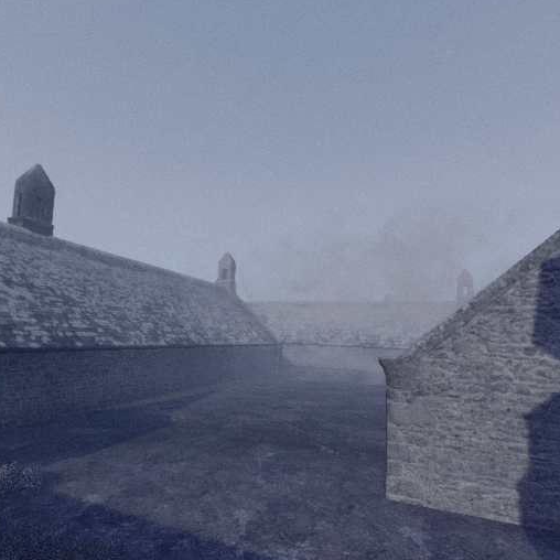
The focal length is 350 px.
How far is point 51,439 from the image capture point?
35.3ft

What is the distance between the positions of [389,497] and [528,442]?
319 cm

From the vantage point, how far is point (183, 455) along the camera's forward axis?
33.1ft

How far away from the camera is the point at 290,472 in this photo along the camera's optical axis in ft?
30.9

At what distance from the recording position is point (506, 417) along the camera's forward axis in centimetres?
786

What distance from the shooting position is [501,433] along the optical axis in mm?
7829

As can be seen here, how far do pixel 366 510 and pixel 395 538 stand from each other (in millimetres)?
1056

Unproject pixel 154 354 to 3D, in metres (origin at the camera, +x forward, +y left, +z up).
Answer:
(19.18, 7.15, -4.29)

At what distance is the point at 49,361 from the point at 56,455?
5.08 m

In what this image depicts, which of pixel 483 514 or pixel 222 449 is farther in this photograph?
pixel 222 449

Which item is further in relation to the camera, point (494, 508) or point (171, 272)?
point (171, 272)

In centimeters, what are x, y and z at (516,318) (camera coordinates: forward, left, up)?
(814, -513, -89)

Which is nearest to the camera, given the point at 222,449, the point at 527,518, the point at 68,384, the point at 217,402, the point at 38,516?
the point at 38,516

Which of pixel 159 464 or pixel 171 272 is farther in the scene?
pixel 171 272

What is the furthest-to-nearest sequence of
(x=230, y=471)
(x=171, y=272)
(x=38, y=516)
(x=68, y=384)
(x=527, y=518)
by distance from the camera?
(x=171, y=272), (x=68, y=384), (x=230, y=471), (x=527, y=518), (x=38, y=516)

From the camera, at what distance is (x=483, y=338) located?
8.23 meters

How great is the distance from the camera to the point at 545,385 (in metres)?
7.78

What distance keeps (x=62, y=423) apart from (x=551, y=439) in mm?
15069

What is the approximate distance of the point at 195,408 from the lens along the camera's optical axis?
1669 centimetres

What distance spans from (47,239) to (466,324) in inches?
852

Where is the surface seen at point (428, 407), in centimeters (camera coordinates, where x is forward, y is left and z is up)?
(828, -339, -300)

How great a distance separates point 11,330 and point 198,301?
17922mm

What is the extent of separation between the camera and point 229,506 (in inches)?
286
